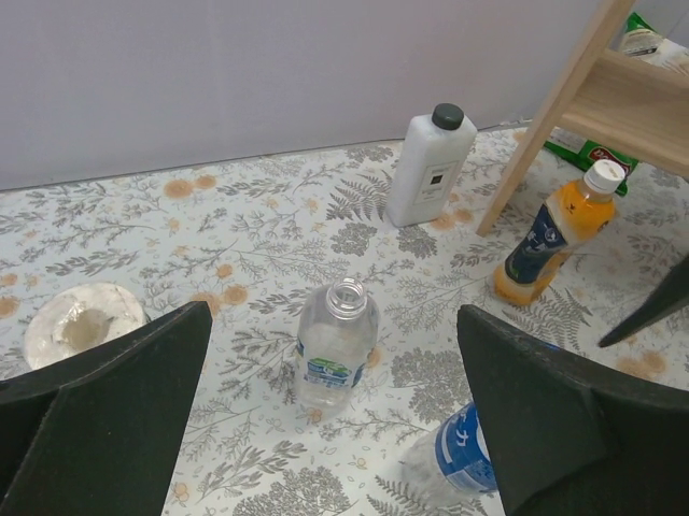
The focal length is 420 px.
<question>If you put the orange bottle next to the whitish cap at pixel <604, 176> on a table, which would be longer?</question>
<answer>the orange bottle</answer>
<question>Would moving the whitish cap at pixel <604, 176> left or right bring it to the horizontal centre of the image?</question>
<answer>left</answer>
<question>Keeping the camera still, which direction would the blue label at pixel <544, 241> have to move to be centred left-to-right in the image? Answer left or right.</question>
<answer>left</answer>
